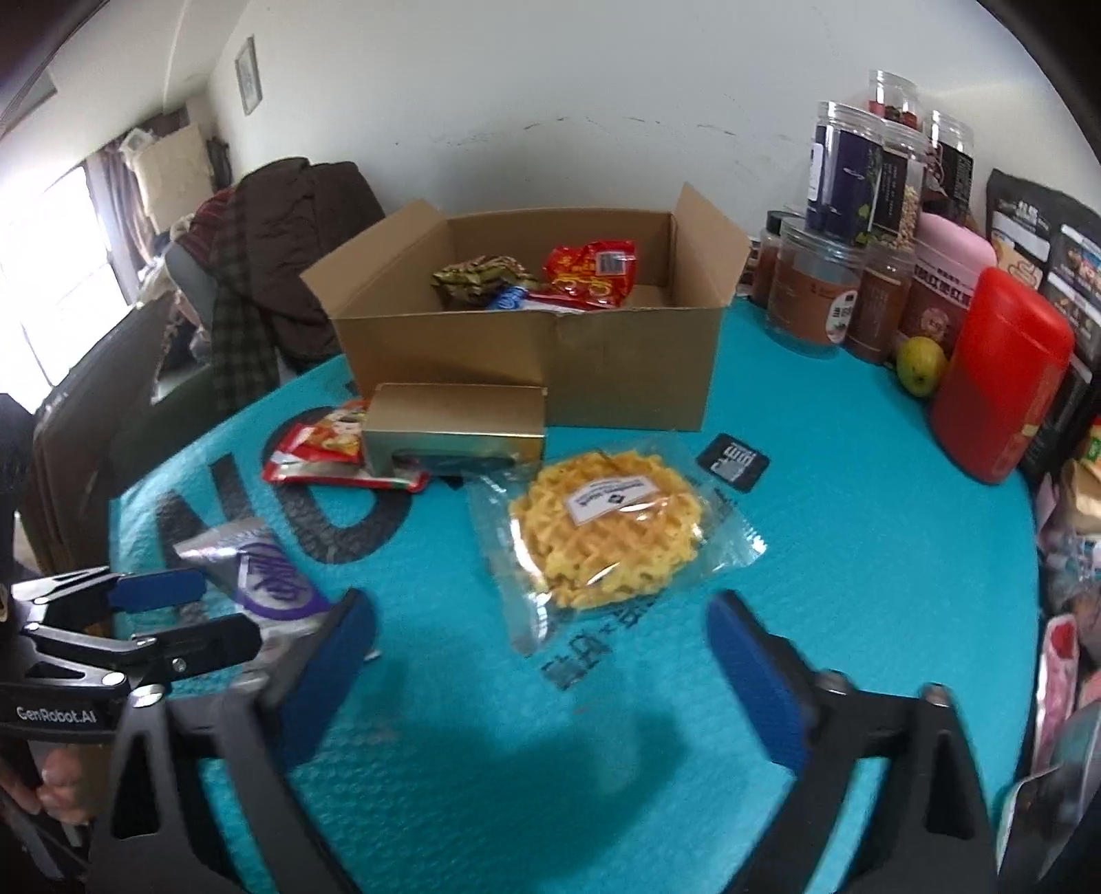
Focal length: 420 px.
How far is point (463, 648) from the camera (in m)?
0.177
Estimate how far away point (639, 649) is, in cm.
17.1
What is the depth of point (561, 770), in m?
0.137
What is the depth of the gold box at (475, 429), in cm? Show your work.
Physical size ~ 9.9 cm
Endpoints: (362, 429), (546, 429)
Size in the image = 546 - 362 = 184 px
Distance from the camera = focal length * physical size / size in the image = 420 * 9.9 / 184 = 22.6 cm
